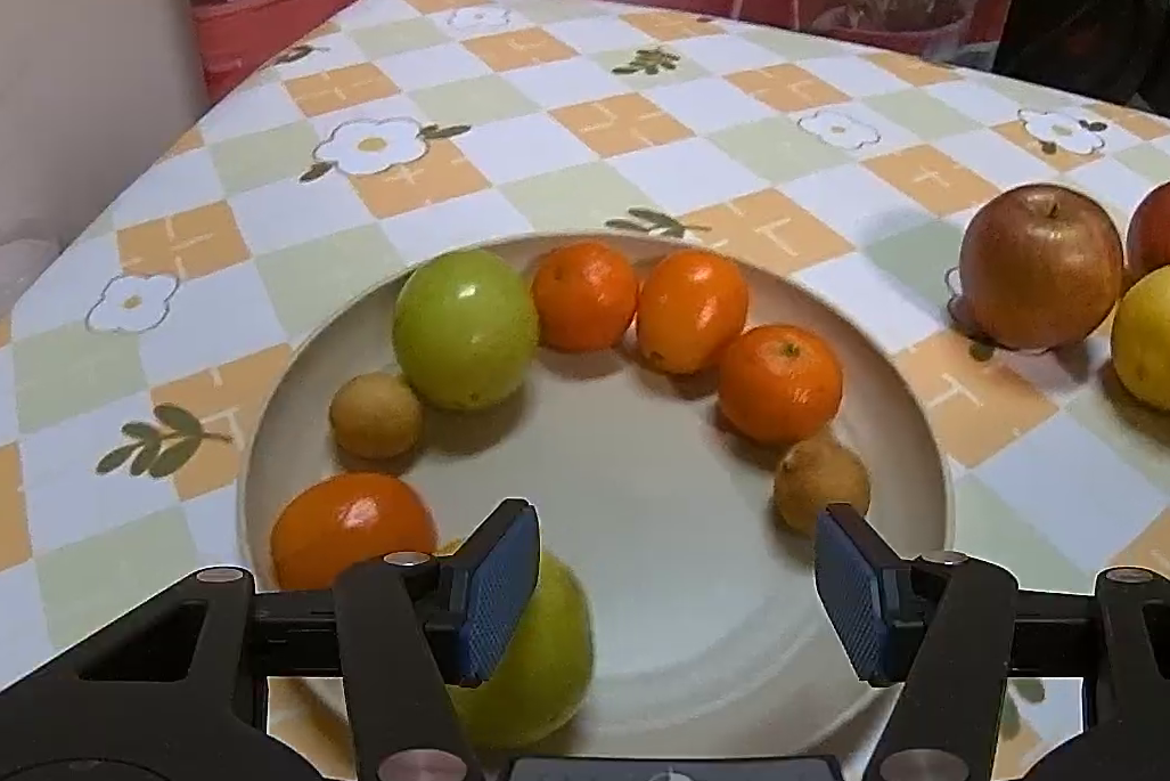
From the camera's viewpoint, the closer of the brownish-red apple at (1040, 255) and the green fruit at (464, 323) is the green fruit.
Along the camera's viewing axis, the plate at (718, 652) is 20.9 cm out.
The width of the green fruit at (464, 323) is 4.3 cm.
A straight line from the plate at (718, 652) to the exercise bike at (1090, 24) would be 142.9 cm long.
